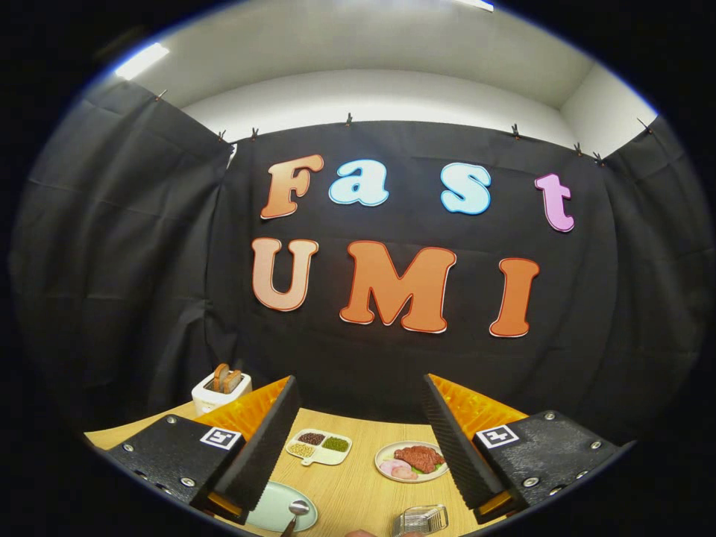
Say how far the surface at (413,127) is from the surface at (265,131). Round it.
0.84 m.
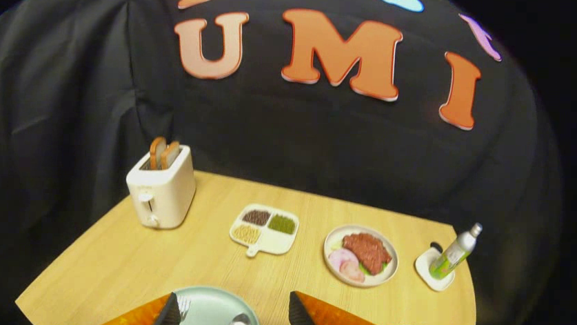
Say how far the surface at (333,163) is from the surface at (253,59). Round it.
0.49 m.
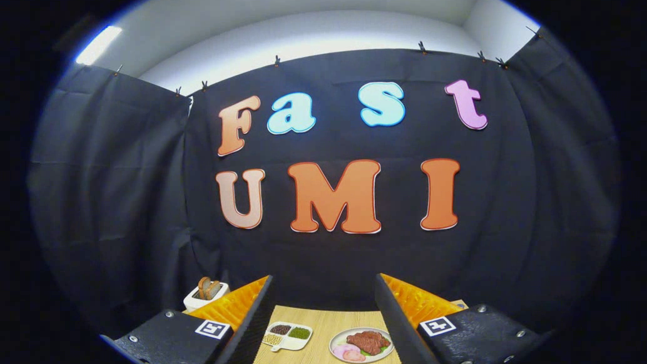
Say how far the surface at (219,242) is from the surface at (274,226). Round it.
0.40 m.
